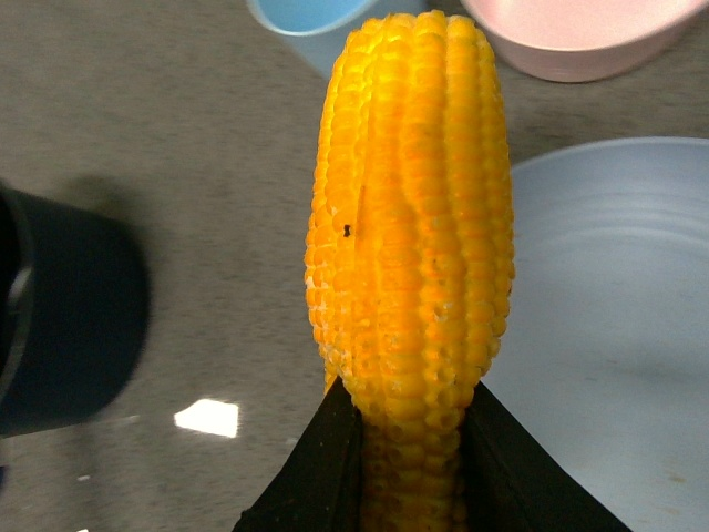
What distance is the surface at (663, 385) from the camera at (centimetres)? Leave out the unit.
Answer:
18.1
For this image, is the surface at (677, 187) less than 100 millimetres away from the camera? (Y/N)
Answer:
N
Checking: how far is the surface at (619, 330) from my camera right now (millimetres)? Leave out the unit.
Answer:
192
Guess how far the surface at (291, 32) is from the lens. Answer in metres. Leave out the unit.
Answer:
0.208
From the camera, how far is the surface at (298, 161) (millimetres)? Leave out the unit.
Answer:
295
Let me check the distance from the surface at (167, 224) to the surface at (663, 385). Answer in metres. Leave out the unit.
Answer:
0.328
